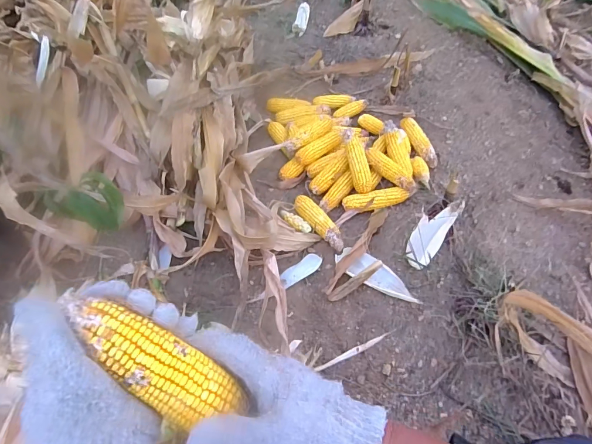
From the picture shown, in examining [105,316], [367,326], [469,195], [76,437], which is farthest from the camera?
[469,195]

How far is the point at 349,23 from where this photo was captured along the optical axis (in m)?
1.405

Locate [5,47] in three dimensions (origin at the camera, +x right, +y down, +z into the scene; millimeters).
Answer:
(-760, -458, 974)

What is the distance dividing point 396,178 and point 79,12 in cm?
78.5

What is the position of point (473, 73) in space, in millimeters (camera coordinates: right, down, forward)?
(611, -510, 1278)

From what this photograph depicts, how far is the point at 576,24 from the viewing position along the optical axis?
1.451 meters

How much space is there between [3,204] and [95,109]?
626 mm

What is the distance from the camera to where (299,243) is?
0.943 metres

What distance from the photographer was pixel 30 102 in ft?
3.151

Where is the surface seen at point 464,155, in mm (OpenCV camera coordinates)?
(464, -183, 1025)

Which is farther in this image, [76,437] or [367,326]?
[367,326]

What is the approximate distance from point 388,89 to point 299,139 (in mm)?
379

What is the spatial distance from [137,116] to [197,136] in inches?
9.61

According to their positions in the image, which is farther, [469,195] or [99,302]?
[469,195]

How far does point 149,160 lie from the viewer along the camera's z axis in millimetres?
1002

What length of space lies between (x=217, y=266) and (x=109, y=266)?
27.5 centimetres

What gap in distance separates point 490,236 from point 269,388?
31.39 inches

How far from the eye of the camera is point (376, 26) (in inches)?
56.13

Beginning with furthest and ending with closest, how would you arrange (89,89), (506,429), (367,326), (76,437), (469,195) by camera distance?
1. (89,89)
2. (469,195)
3. (367,326)
4. (506,429)
5. (76,437)

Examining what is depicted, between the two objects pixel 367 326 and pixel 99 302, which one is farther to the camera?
pixel 367 326

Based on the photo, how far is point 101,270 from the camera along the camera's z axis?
37.24 inches

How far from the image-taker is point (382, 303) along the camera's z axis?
86.2cm

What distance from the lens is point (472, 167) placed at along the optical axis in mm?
1005
